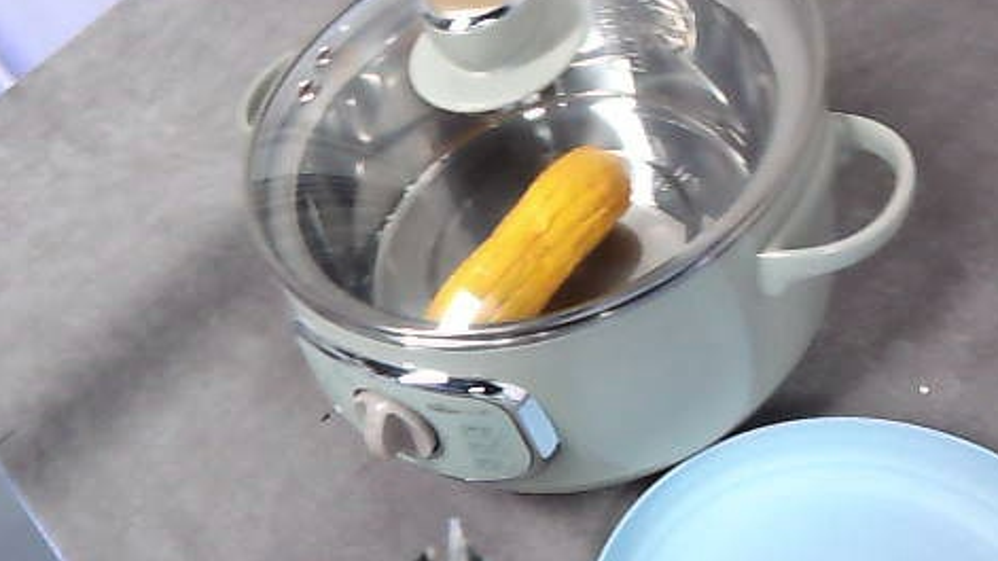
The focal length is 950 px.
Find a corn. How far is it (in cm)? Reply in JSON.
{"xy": [564, 214], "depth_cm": 41.4}
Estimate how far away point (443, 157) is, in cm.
49.6
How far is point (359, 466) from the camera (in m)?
0.486
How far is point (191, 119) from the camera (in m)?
0.691
